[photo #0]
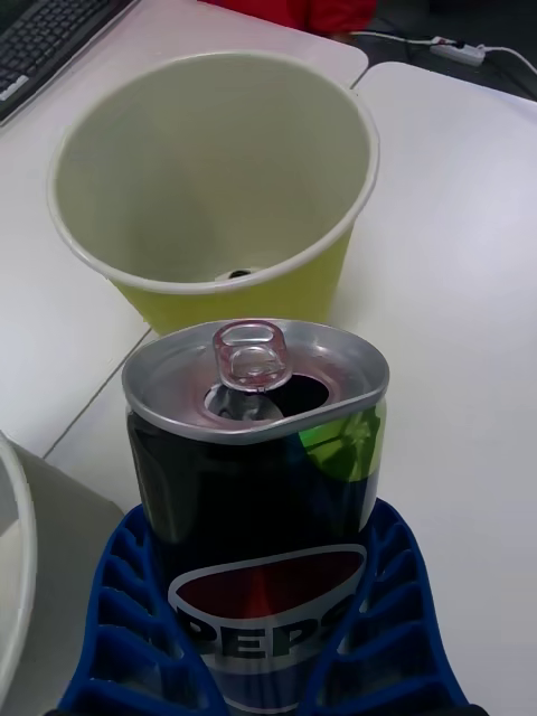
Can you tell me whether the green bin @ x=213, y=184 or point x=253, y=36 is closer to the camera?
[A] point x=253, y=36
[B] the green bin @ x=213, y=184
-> B
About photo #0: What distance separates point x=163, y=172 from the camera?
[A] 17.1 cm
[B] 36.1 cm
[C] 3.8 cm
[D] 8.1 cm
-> B
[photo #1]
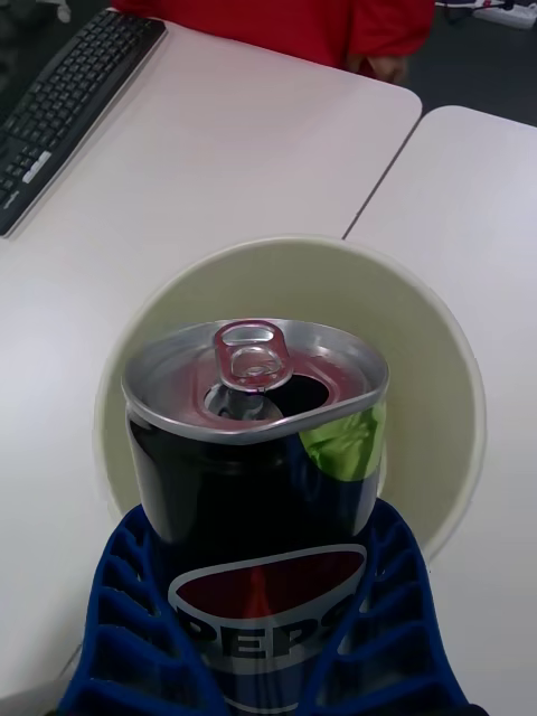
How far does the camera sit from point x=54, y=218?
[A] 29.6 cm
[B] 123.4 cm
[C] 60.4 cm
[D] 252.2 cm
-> C
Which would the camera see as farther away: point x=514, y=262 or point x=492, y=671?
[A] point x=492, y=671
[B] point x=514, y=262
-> B
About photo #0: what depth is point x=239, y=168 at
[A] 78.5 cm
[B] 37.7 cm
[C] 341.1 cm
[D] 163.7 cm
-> B
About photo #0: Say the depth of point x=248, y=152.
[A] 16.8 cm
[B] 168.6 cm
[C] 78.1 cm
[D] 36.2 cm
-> D
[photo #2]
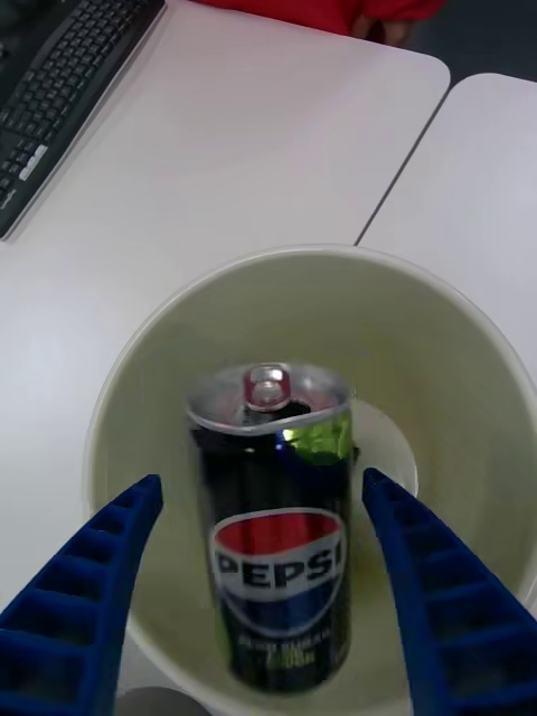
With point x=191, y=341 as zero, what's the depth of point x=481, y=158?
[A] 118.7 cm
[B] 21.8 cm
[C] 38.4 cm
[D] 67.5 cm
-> B
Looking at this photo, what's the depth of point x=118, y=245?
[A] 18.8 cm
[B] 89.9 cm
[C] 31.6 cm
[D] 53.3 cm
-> D
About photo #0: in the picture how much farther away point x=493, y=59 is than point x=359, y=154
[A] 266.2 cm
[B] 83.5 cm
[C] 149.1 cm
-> C
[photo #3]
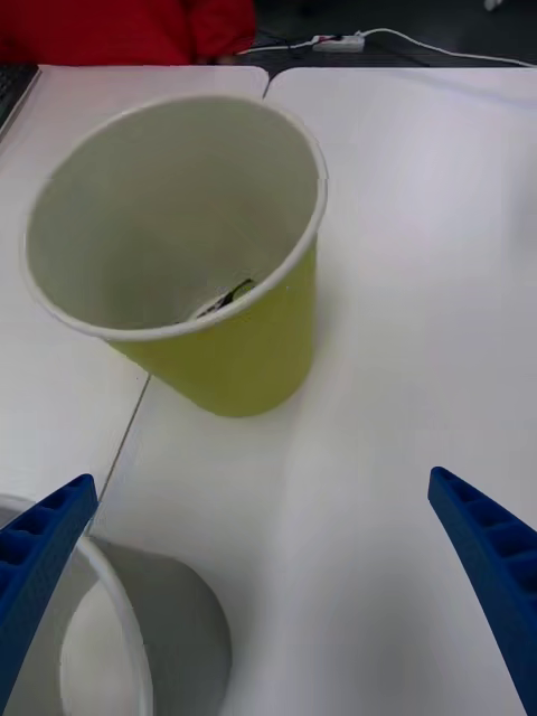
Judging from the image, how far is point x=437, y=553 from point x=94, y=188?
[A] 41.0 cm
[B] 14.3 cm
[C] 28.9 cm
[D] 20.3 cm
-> A
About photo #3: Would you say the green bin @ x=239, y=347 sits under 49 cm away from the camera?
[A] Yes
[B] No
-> A
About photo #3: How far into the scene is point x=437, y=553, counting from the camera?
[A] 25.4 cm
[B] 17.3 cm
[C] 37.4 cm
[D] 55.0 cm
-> C
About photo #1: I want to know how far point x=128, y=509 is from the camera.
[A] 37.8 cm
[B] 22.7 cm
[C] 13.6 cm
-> B
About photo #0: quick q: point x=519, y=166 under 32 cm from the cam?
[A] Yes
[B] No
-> B
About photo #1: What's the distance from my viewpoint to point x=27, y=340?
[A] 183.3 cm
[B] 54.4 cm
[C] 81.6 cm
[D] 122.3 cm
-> B
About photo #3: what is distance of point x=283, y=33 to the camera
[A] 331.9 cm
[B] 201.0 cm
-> B
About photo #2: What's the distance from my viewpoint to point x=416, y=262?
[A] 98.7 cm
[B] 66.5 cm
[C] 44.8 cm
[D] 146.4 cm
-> C
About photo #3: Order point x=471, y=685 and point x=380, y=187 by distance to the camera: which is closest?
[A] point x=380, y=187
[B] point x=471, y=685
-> B
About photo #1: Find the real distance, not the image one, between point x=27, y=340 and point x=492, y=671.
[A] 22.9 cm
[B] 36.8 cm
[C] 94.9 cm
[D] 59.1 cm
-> D
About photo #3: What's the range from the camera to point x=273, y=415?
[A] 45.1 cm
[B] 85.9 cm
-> A
